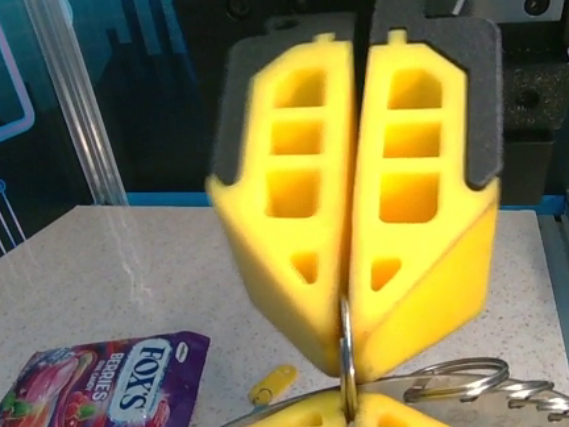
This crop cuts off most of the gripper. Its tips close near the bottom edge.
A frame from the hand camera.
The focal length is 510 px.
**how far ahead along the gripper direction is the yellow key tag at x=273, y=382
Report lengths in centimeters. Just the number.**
26

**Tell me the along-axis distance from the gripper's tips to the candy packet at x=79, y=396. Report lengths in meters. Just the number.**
0.23

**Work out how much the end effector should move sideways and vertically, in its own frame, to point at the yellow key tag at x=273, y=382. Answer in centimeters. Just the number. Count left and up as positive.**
+7, -23

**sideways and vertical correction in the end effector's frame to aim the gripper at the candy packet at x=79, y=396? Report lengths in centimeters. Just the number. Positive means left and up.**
+21, -22

